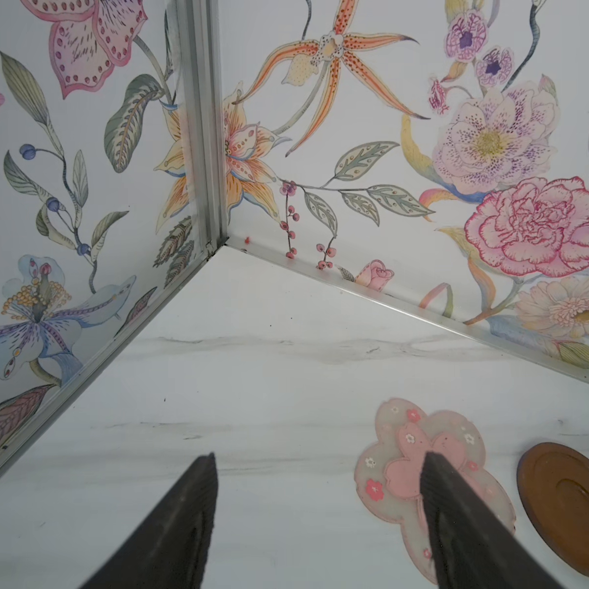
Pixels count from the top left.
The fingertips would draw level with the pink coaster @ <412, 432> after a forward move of 19.0 cm.
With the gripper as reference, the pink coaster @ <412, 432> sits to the right.
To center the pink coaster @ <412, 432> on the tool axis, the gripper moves 9.8 cm right and 20.4 cm down.
